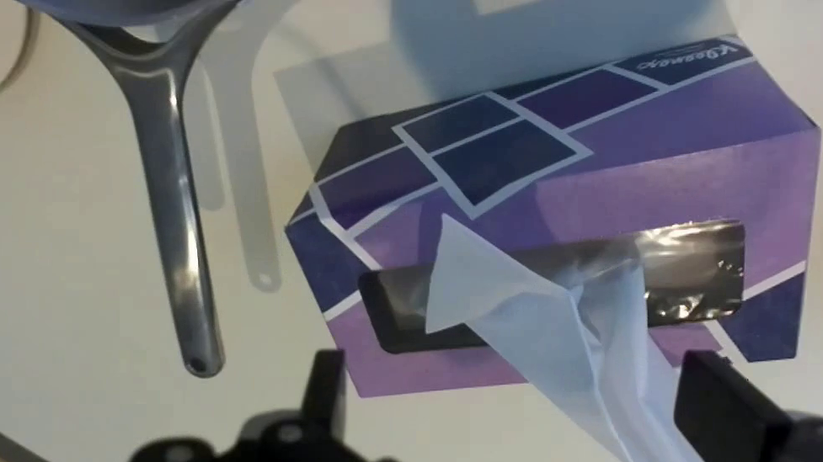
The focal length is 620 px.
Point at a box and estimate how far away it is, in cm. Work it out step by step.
Pixel: (660, 140)
Edges: (290, 240), (814, 192)
Apparent size = sqrt((814 - 290)^2 + (240 - 192)^2) = 526 px
Real size ≈ 22.8 cm
Distance from the camera = focal length * real size / apparent size = 620 * 22.8 / 526 = 26.9 cm
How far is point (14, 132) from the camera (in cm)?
43.3
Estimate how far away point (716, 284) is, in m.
0.281
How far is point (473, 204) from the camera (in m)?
0.277
